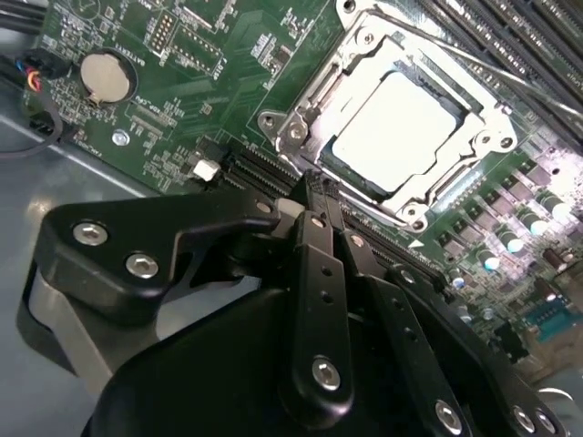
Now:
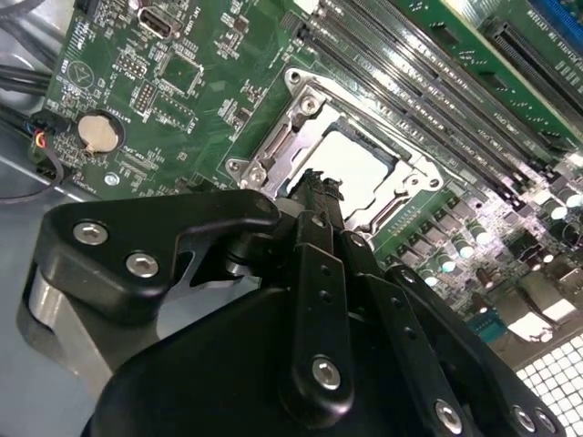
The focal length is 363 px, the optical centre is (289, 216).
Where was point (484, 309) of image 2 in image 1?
[550, 297]
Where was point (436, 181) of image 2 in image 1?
[509, 140]
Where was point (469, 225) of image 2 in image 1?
[542, 195]
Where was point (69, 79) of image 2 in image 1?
[70, 8]
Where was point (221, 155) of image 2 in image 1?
[253, 107]
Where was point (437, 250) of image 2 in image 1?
[501, 227]
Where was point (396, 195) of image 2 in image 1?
[461, 157]
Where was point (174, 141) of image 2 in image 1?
[197, 89]
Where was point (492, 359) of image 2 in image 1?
on the gripper
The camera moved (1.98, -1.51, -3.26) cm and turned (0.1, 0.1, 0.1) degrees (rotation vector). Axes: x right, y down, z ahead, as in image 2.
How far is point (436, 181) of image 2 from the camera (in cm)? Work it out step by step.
Match in image 1: (509, 140)
Lens distortion: small
Corrected for the turn = (509, 140) rotated by (-0.1, -0.1, -0.1) degrees = (508, 140)
Disparity in x = 508 − 436 = 72 px
Pixels from centre = 508 − 289 = 219 px
Depth = (focal length × move right − pixels from centre × move ahead) / disparity = (363 × 1.98 − 219 × (-3.26)) / 72 = (718.74 − (-713.94)) / 72 = 1432.68 / 72 = 19.9 cm
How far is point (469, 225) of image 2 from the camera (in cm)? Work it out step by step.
Match in image 1: (542, 195)
Lens distortion: small
Corrected for the turn = (542, 195) rotated by (-0.1, -0.1, -0.1) degrees = (541, 195)
Disparity in x = 541 − 469 = 72 px
Pixels from centre = 541 − 289 = 252 px
Depth = (focal length × move right − pixels from centre × move ahead) / disparity = (363 × 1.98 − 252 × (-3.26)) / 72 = (718.74 − (-821.52)) / 72 = 1540.26 / 72 = 21.4 cm
